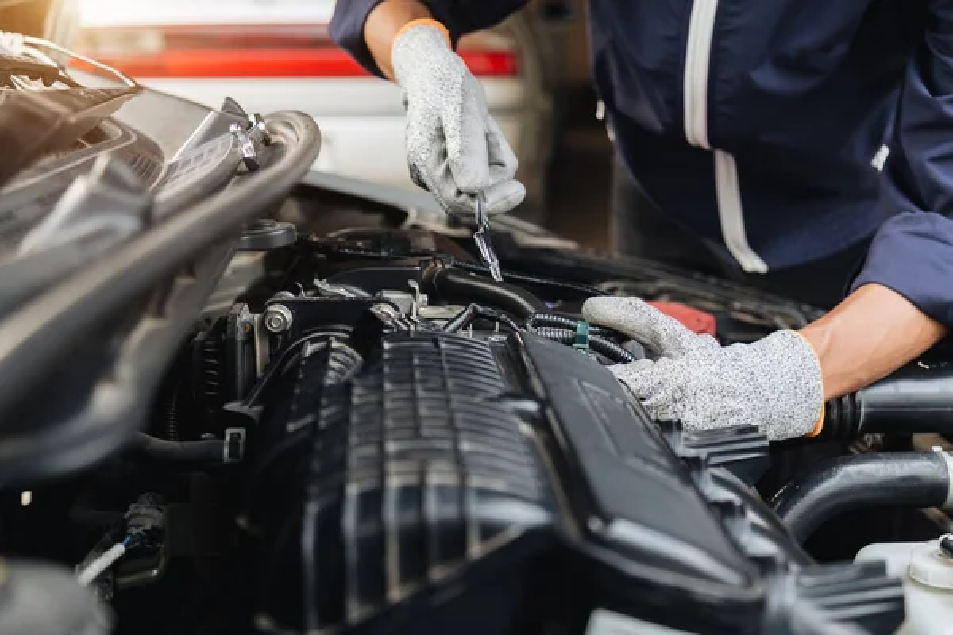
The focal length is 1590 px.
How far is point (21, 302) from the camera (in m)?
0.830
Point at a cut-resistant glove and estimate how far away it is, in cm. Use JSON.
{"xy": [717, 373], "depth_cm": 114.6}
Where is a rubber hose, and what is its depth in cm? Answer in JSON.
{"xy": [863, 488], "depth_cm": 111.9}
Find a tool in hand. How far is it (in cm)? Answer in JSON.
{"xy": [486, 242], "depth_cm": 128.9}
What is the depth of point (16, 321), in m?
0.815
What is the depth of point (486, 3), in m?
1.607
